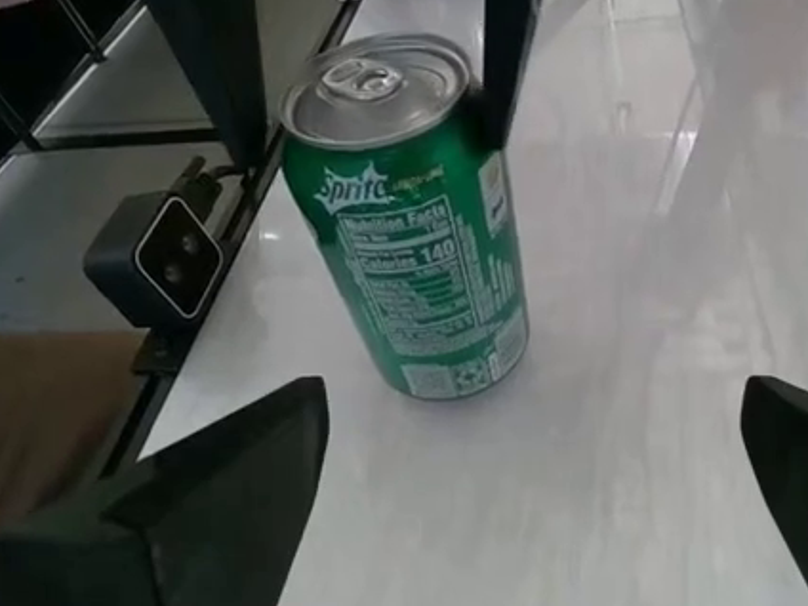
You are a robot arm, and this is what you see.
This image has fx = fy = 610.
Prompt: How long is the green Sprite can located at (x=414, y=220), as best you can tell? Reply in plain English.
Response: Around 5 inches, longest side.

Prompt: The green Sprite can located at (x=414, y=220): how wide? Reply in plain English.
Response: I'd say 2 inches.

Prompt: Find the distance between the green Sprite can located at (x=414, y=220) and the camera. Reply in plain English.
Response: Depth: 6 inches.

